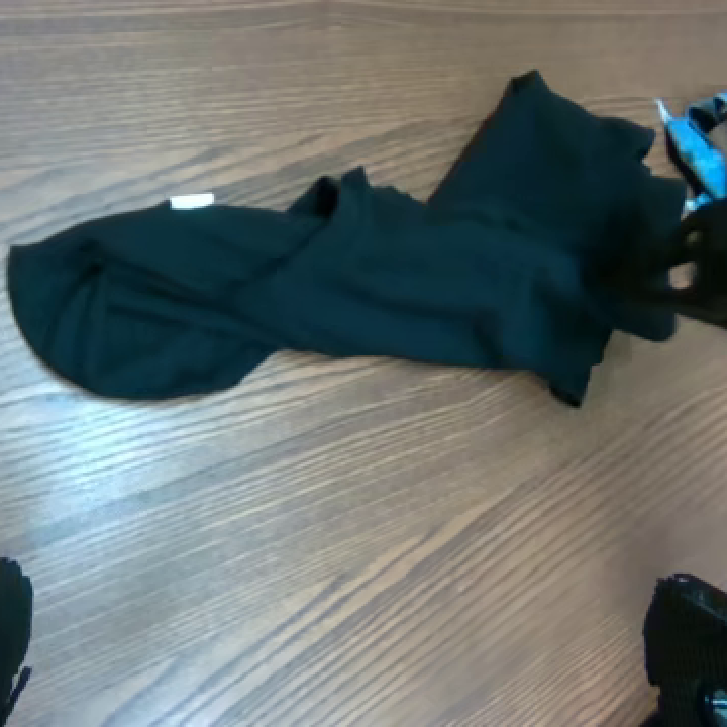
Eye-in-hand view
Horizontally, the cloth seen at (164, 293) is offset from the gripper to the left.
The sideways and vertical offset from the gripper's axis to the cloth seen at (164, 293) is 10.2 centimeters left and 5.6 centimeters down.
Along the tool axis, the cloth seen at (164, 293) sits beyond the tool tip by 28.2 centimeters.
